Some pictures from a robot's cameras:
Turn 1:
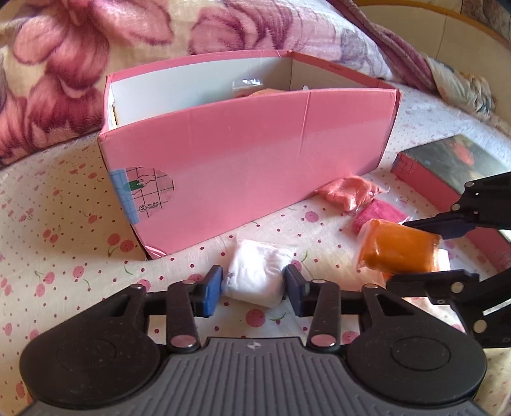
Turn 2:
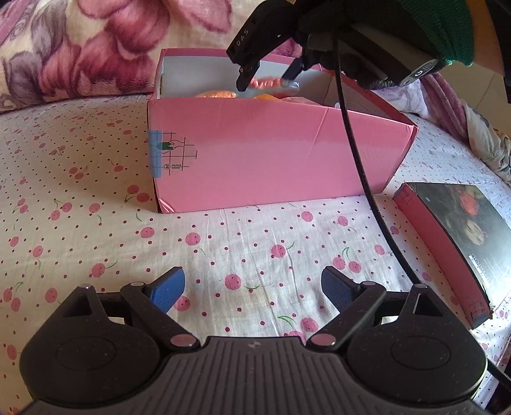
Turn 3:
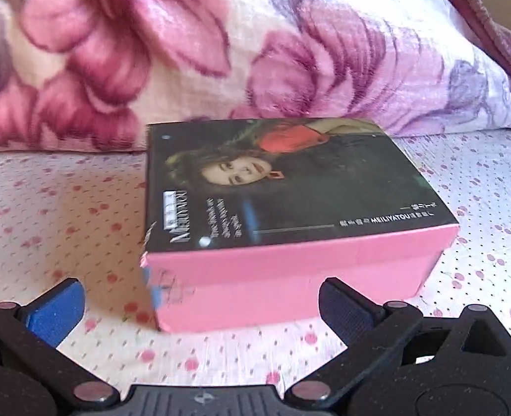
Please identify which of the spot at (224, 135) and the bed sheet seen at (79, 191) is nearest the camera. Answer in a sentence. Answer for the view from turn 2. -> Looking at the spot at (224, 135) and the bed sheet seen at (79, 191), the camera sits closer to the spot at (224, 135).
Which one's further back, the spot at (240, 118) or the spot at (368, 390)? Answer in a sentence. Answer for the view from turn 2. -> Of the spot at (240, 118) and the spot at (368, 390), the camera is farther from the spot at (240, 118).
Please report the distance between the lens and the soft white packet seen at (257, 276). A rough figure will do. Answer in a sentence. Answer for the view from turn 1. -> The camera sees the soft white packet seen at (257, 276) at a depth of 14cm.
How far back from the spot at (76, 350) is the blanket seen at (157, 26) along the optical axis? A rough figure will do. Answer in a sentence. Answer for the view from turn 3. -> Subtracting the depth of the spot at (76, 350) from that of the blanket seen at (157, 26) gives 15cm.
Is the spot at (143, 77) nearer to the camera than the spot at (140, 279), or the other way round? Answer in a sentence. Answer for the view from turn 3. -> When the spot at (140, 279) and the spot at (143, 77) are compared by distance to the camera, the closer is the spot at (140, 279).
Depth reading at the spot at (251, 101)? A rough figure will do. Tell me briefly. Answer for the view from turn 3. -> From the lens, the spot at (251, 101) is about 51cm away.
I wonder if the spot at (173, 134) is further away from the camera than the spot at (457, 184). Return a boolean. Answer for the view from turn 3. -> false
